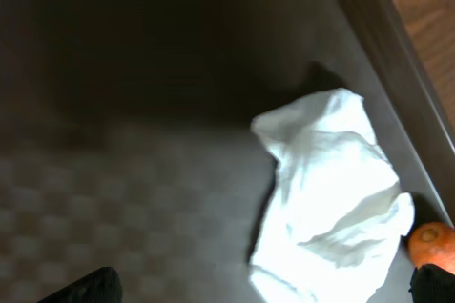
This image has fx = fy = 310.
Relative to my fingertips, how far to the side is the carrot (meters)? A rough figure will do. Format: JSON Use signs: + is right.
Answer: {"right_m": 0.08}
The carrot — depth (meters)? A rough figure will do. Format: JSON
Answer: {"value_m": 0.15}
